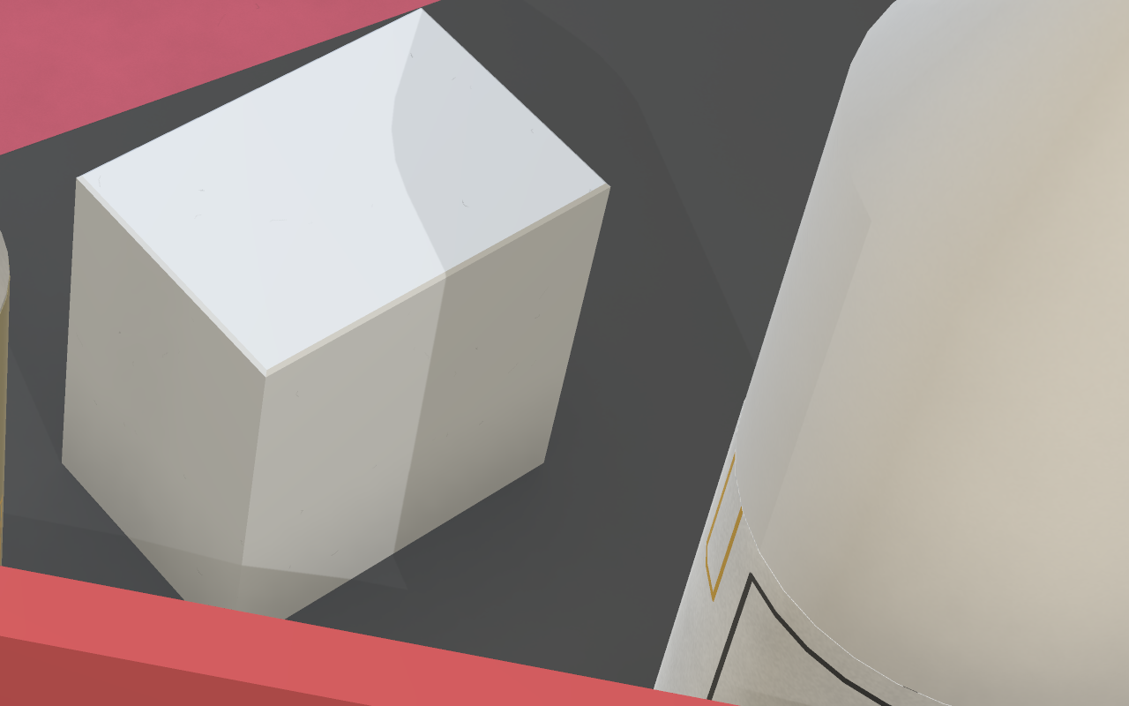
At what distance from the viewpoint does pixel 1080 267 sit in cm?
41.4

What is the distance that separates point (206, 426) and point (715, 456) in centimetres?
13.9

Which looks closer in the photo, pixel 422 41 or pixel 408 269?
pixel 408 269

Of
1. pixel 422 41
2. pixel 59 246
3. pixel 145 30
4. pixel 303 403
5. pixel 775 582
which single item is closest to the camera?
pixel 775 582

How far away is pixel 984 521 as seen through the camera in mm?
446

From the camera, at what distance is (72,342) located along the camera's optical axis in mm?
640

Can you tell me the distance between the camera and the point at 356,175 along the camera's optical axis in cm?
61.5

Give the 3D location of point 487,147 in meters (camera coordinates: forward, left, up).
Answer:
(0.625, 0.015, 0.041)

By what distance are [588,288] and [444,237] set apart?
124mm

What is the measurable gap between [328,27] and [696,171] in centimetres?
99.6

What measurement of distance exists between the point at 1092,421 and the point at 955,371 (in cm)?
2.0

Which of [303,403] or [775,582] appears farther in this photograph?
[303,403]

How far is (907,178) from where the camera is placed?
1.405 feet

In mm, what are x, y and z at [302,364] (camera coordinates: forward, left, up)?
(587, 49, -2)

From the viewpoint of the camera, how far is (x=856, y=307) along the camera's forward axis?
0.442 metres

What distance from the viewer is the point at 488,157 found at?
62.3cm

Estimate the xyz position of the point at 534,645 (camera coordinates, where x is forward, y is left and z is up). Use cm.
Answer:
(66.3, 0.6, -6.1)

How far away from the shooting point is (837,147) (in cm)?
44.5

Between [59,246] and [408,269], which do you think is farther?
[59,246]

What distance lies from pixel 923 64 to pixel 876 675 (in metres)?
0.101

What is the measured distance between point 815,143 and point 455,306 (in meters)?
0.181

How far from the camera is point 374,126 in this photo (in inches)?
24.56

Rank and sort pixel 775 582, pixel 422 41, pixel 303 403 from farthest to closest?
pixel 422 41 > pixel 303 403 > pixel 775 582
